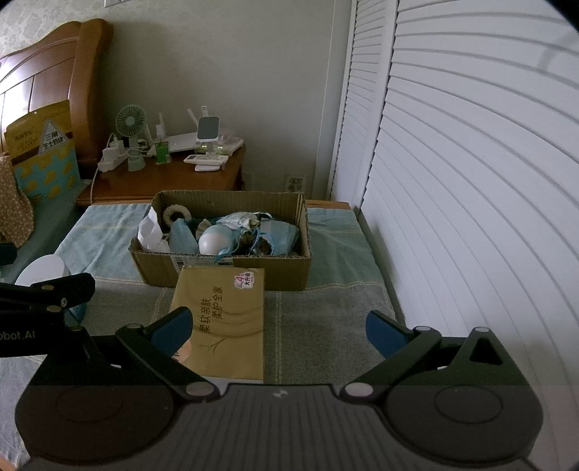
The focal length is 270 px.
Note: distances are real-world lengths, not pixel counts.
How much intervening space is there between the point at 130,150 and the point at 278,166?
1.820ft

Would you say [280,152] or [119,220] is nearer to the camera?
[119,220]

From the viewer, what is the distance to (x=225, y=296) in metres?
0.26

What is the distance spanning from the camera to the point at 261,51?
738mm

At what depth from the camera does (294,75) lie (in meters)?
0.80

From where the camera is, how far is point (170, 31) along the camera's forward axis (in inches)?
25.81

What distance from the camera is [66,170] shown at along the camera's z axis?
666 millimetres

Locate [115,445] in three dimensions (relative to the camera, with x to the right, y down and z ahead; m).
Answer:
(-0.030, 0.036, 0.032)

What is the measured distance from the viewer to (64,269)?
257 mm

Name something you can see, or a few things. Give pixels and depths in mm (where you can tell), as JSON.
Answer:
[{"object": "pale blue-and-white ball", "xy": [214, 241], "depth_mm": 314}, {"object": "fuzzy ring", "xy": [175, 215]}]

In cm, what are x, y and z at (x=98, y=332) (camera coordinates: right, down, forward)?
(-23.0, 10.7, 27.1)

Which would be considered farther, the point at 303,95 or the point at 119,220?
the point at 303,95

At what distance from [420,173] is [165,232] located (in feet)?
1.24

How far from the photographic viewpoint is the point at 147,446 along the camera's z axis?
0.03m

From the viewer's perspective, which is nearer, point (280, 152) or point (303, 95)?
point (303, 95)

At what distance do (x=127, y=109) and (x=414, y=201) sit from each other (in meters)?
0.80

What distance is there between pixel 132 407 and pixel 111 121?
1154 mm

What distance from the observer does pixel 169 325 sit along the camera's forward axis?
0.10m
